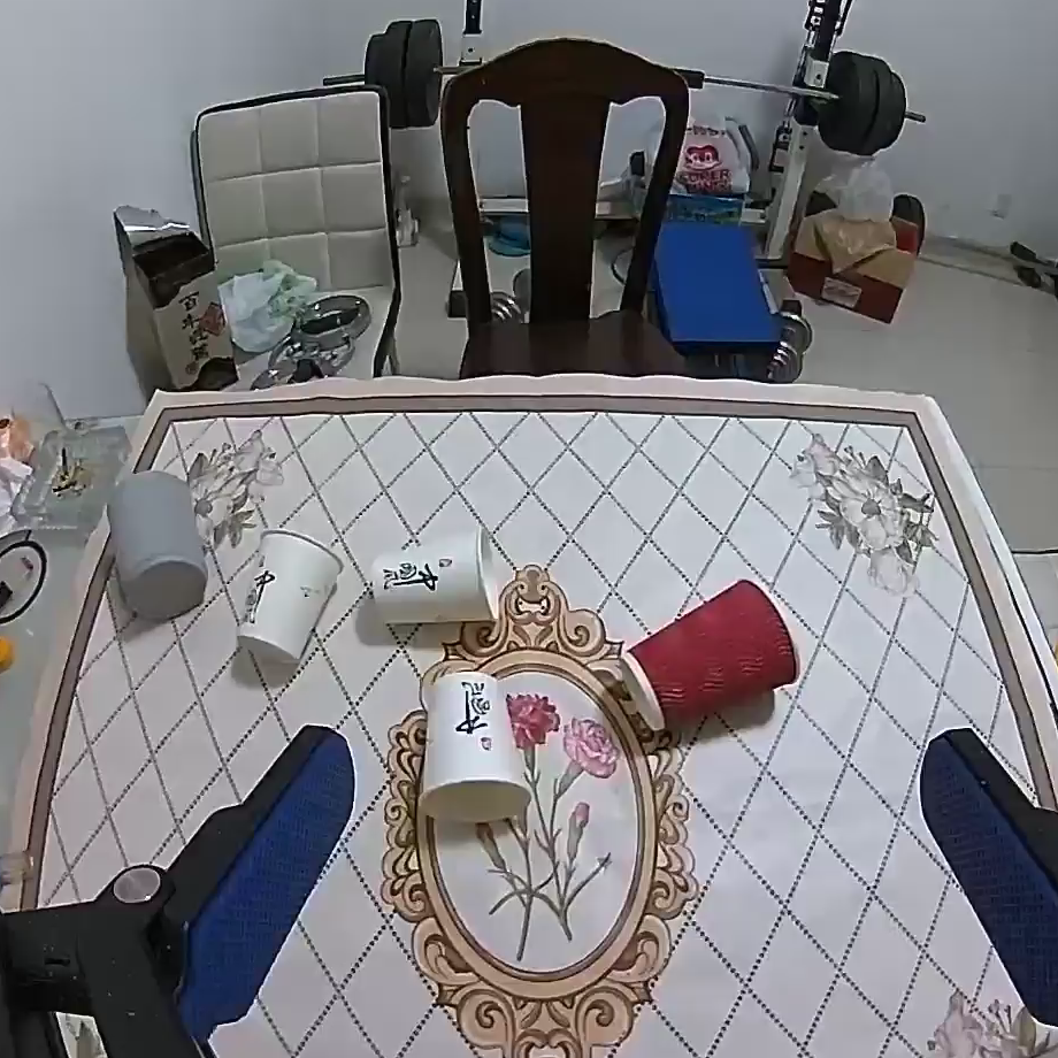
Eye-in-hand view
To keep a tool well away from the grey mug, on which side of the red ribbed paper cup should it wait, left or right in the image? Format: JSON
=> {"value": "right"}
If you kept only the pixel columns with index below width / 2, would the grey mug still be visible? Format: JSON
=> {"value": "yes"}
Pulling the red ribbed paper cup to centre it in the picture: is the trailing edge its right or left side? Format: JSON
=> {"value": "right"}
